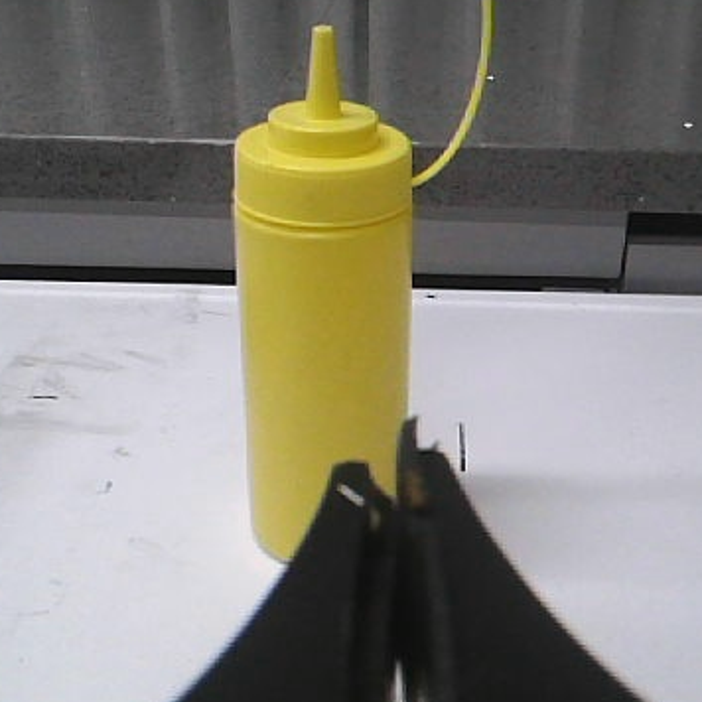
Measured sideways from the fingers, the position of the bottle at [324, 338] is 22 millimeters left.
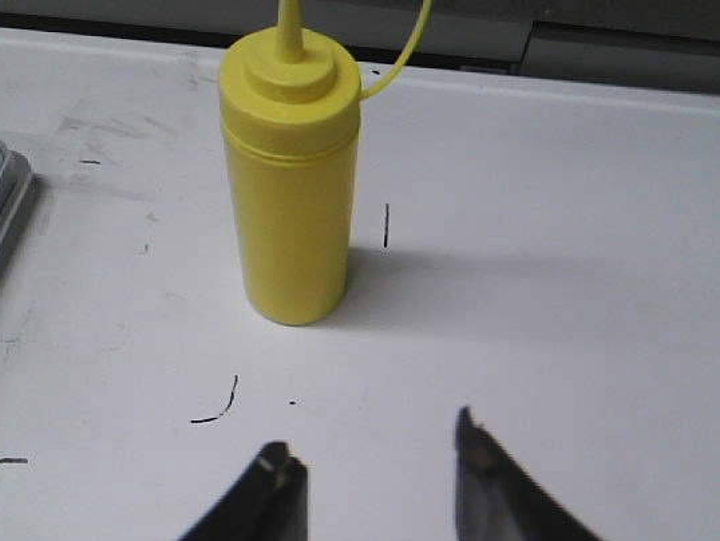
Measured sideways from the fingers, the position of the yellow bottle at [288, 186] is 39 millimeters left.
